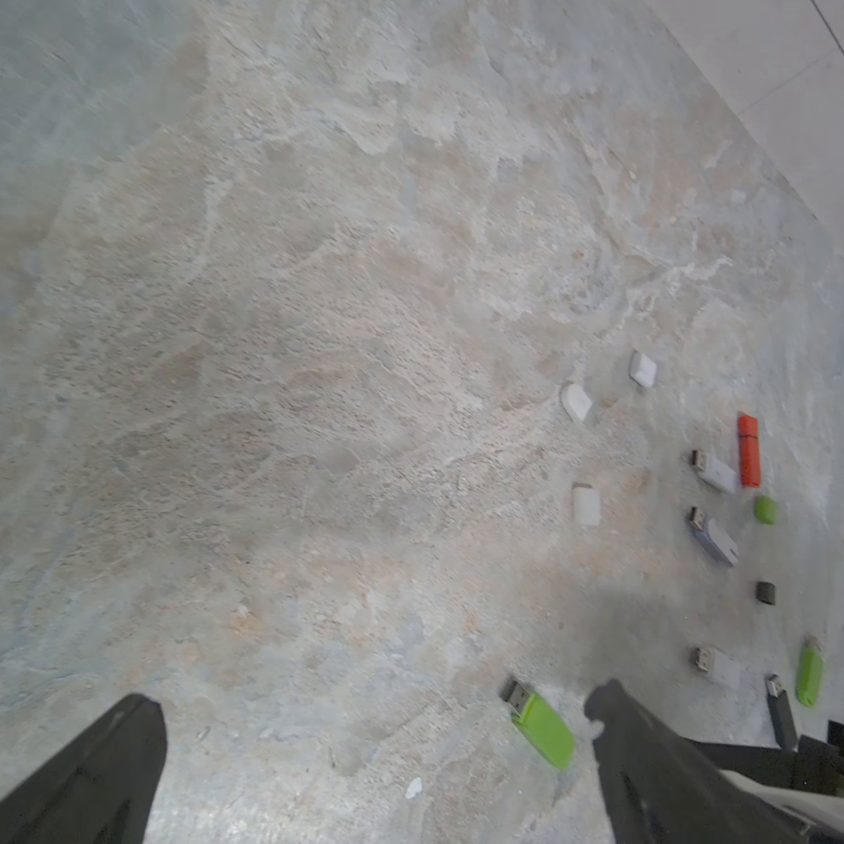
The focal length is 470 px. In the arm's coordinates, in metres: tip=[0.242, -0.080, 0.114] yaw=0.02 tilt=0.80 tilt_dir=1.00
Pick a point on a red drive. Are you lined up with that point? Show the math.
Red drive: pixel (749, 446)
Spot straight below the gripper: (253, 626)
Gap right in the picture ≈ 0.388 m
Gap up in the picture ≈ 0.092 m
Picture right, in the arm's axes = (cos(yaw), sin(yaw)) = (cos(0.02), sin(0.02)) = (1.000, 0.020)
Picture up, in the arm's axes = (-sin(yaw), cos(yaw)) = (-0.020, 1.000)
Move = gap right × picture right + gap up × picture up = 0.388 × (1.000, 0.020) + 0.092 × (-0.020, 1.000) = (0.386, 0.100) m
Goal = tip + move = (0.242, -0.080) + (0.386, 0.100) = (0.628, 0.020) m
Distance to move = √(0.386² + 0.100²) = 0.399 m
Lined up (within 0.02 m)? 0.399 ≥ 0.02, so no
